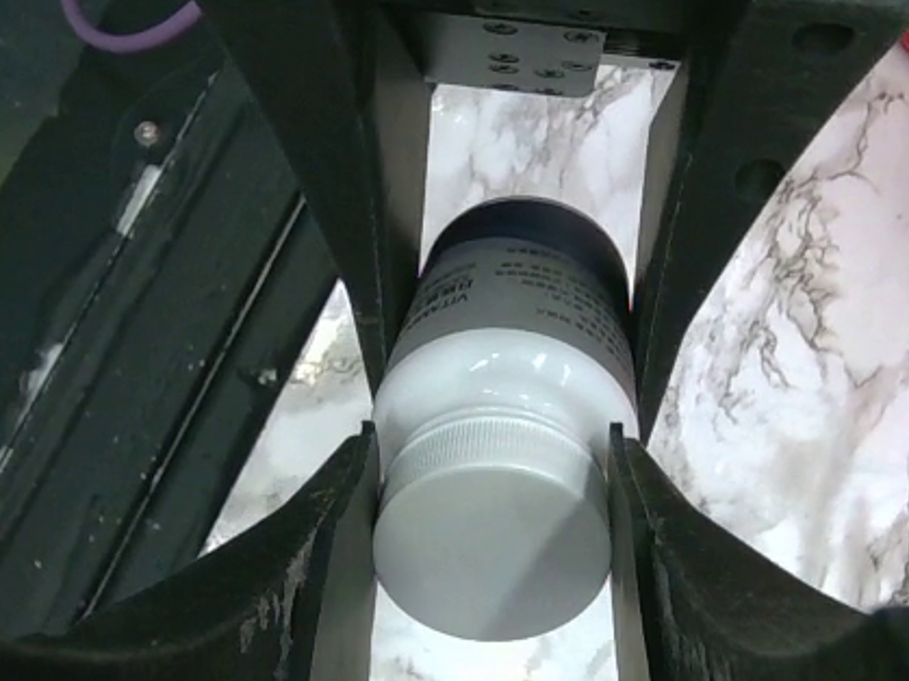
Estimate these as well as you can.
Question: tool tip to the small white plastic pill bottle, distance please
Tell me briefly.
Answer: It's 14 millimeters.

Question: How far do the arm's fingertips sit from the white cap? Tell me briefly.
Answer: I estimate 16 millimeters.

